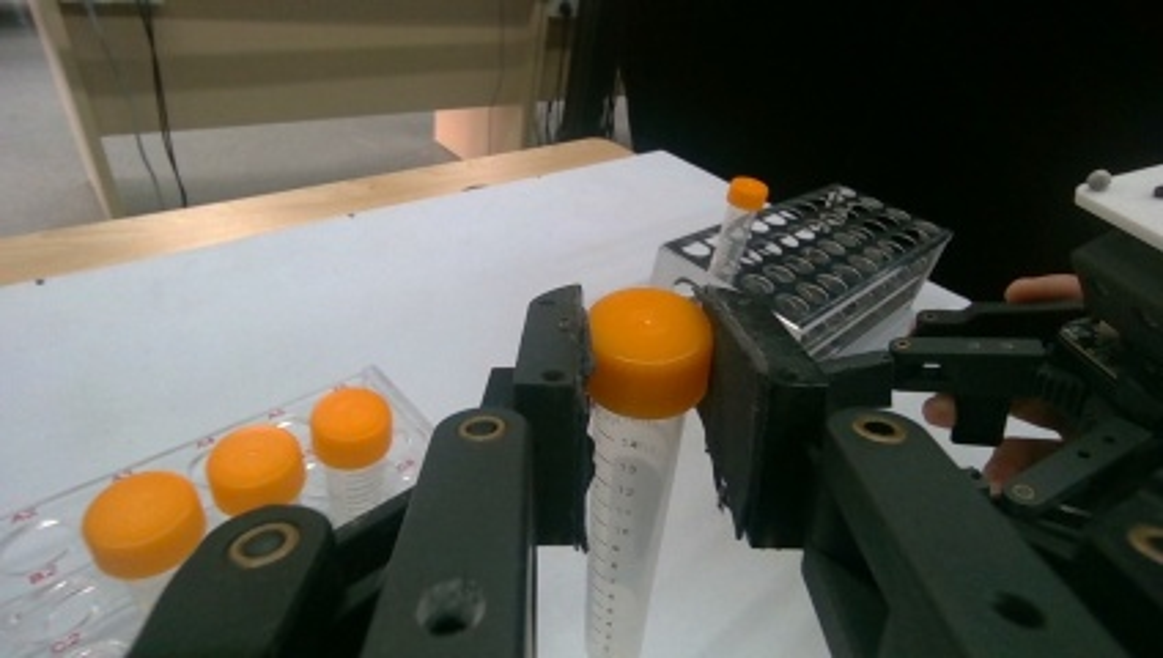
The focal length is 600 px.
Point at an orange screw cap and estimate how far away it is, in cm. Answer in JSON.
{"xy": [352, 412], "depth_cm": 15.9}
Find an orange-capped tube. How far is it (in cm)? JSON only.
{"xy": [651, 346], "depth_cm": 9.4}
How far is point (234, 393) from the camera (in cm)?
31.7
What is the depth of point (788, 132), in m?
1.247
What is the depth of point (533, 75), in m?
1.847
